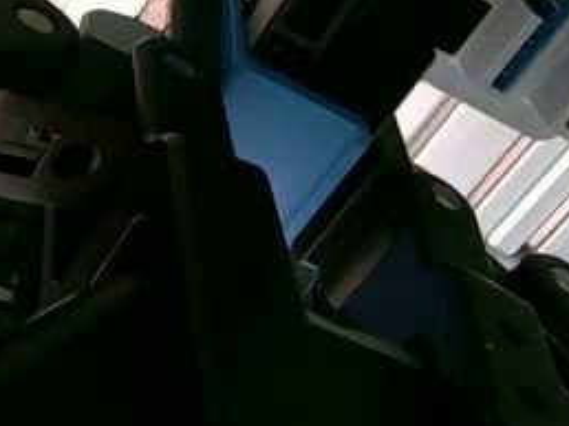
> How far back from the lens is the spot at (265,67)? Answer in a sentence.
The depth at the spot at (265,67) is 12.6 centimetres.
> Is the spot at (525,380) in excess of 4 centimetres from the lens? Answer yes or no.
yes
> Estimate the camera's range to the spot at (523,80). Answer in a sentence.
From the lens, the spot at (523,80) is about 34.7 centimetres away.
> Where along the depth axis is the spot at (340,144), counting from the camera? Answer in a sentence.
The spot at (340,144) sits 13.0 centimetres from the camera.
